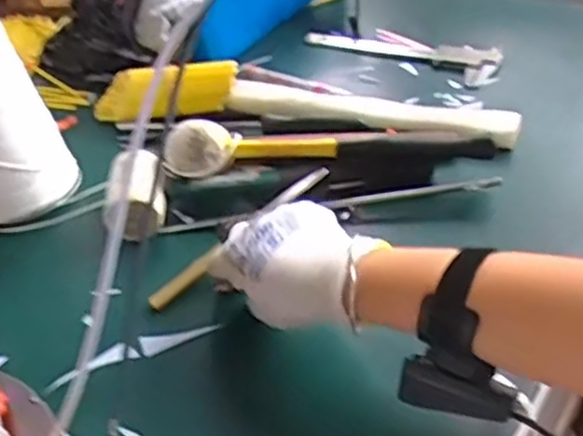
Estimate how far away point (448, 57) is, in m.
0.82
